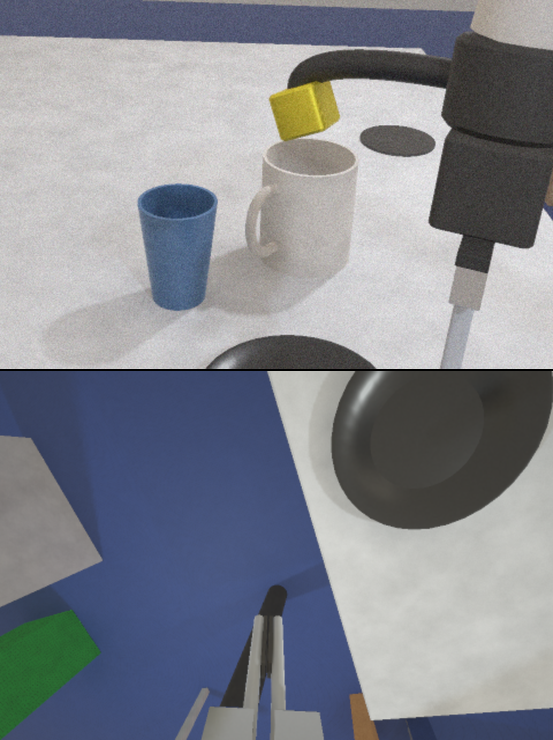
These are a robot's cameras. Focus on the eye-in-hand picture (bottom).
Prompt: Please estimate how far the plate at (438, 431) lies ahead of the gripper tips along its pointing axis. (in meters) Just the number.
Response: 0.113

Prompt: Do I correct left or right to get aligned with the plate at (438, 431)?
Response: right

